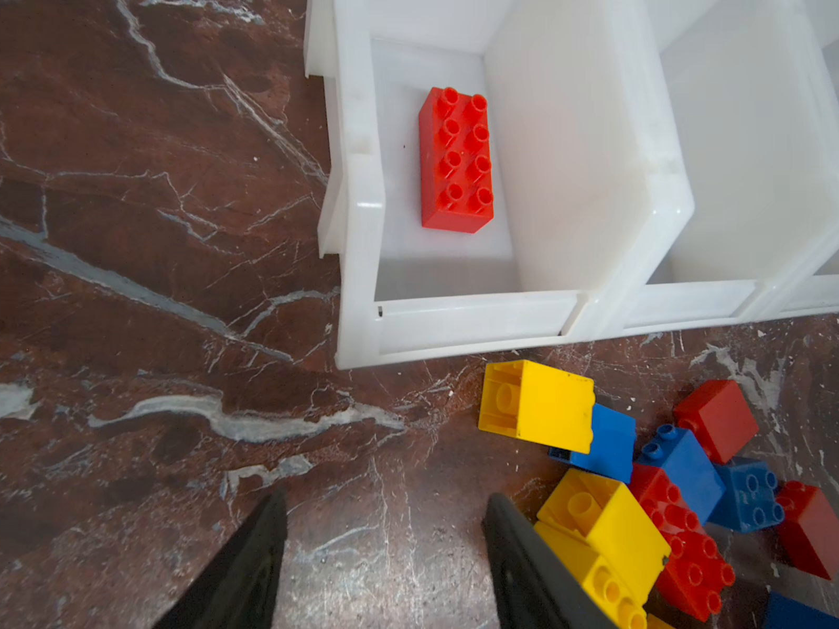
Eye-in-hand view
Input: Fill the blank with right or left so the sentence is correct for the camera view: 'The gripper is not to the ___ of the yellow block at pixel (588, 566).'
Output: right
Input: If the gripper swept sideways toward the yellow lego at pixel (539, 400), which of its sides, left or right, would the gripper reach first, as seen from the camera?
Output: left
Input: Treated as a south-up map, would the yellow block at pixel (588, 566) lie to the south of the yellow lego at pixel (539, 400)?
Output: no
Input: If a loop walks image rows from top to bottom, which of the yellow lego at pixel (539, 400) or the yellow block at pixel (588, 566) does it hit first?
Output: the yellow lego
